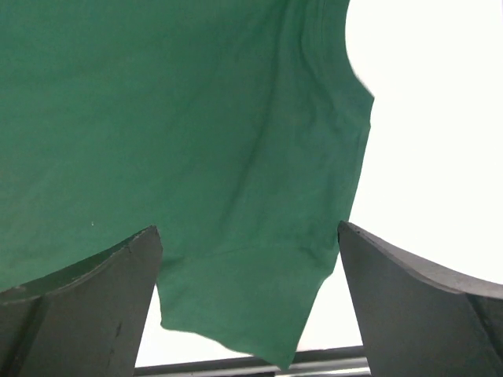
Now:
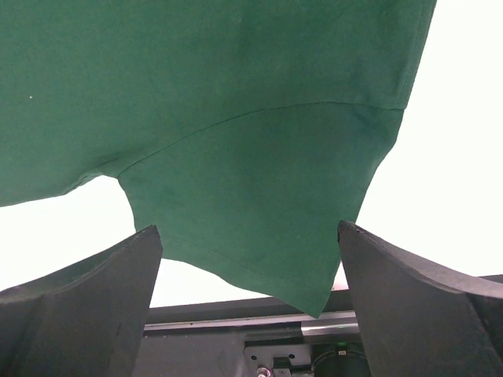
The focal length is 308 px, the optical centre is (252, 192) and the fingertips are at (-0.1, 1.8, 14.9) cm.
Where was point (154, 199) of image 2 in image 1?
[177, 292]
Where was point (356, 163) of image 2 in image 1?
[310, 280]
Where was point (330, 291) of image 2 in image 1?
[295, 352]
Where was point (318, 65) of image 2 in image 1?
[290, 226]
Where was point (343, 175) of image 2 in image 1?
[303, 284]
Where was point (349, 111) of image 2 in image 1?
[308, 253]
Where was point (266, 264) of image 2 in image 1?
[252, 335]
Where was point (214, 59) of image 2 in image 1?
[225, 216]
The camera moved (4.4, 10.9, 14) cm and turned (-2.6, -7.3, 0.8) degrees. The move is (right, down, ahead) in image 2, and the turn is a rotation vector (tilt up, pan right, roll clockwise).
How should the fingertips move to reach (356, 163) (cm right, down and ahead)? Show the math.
In image 1: (310, 280)
Lens distortion: small
Corrected for the turn = (310, 280) rotated by (2.6, 7.3, -0.8) degrees = (352, 267)
Shift in y = 267 - 163 = 104 px
Pixels from centre = 267 - 192 = 75 px
Depth = (focal length · move down - pixels from centre · move ahead) / shift = (308 · 10.9 - 75 · 14) / 104 = (3357.2 - 1050) / 104 = 2307.2 / 104 = 22.2 cm
Right of the camera = (x - centre x) · depth / focal length = (356 - 252) · 22.2 / 308 = 7.5 cm
Down from the camera = (y - centre y) · depth / focal length = (163 - 192) · 22.2 / 308 = -2.1 cm
Offset = (right, down, depth) - fingertips = (7.5, -2.1, 22.2) - (-0.1, 1.8, 14.9) = (7.6, -3.9, 7.3) cm
Between the fingers? no
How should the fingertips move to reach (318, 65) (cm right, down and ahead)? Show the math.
In image 1: (290, 226)
Lens distortion: small
Corrected for the turn = (290, 226) rotated by (2.6, 7.3, -0.8) degrees = (331, 212)
Shift in y = 212 - 65 = 147 px
Pixels from centre = 212 - 192 = 20 px
Depth = (focal length · move down - pixels from centre · move ahead) / shift = (308 · 10.9 - 20 · 14) / 147 = (3357.2 - 280) / 147 = 3077.2 / 147 = 20.9 cm
Right of the camera = (x - centre x) · depth / focal length = (318 - 252) · 20.9 / 308 = 4.5 cm
Down from the camera = (y - centre y) · depth / focal length = (65 - 192) · 20.9 / 308 = -8.6 cm
Offset = (right, down, depth) - fingertips = (4.5, -8.6, 20.9) - (-0.1, 1.8, 14.9) = (4.6, -10.4, 6.0) cm
Between the fingers? no
